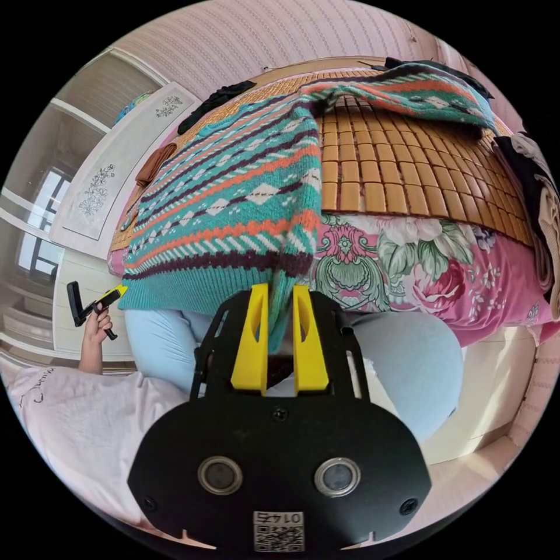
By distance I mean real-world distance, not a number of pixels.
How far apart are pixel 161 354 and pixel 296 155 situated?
47.9cm

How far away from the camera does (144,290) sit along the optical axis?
0.298 meters

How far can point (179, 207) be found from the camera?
10.17 inches

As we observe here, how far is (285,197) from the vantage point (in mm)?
162

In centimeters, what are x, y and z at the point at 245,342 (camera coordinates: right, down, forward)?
(-1.7, 2.7, 7.5)

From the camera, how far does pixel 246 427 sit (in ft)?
0.130

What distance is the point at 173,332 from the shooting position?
0.344 m

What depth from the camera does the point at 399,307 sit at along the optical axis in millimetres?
143

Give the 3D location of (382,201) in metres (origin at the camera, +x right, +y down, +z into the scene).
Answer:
(0.106, -0.088, 0.137)

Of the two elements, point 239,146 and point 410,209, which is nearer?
point 410,209

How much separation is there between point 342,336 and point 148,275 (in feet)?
1.236

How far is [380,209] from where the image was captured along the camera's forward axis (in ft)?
0.451

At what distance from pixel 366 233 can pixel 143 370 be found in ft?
1.793

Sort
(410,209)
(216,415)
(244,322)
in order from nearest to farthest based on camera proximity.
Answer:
(216,415) < (244,322) < (410,209)

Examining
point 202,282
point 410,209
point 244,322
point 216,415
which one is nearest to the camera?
point 216,415

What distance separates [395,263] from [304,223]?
0.095m

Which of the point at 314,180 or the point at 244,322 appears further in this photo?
the point at 314,180

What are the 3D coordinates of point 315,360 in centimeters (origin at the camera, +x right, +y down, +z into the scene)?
(1.5, 3.2, 6.7)

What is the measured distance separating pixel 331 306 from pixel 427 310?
0.129 metres

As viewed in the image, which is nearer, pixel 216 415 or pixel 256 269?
pixel 216 415

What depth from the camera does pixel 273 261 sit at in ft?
0.519

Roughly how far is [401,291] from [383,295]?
0.019m

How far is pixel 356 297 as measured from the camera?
0.159 meters
